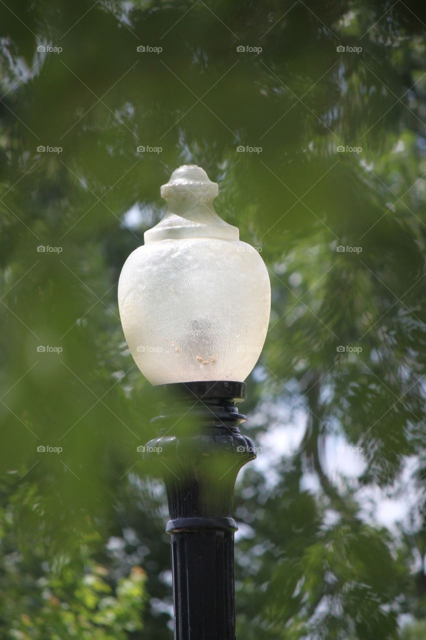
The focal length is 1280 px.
[request] width check, the frosted glass lamp globe vs 60 cm: is it wider
Options: Yes | No
[reply] No
[request] Work out how far the frosted glass lamp globe is from the camera's viewpoint.
Options: 3018 cm | 712 cm | 1466 cm | 346 cm
[reply] 346 cm
[request] Could you tell me how long the frosted glass lamp globe is in the real world?
Options: 59 cm | 32 cm
[reply] 59 cm
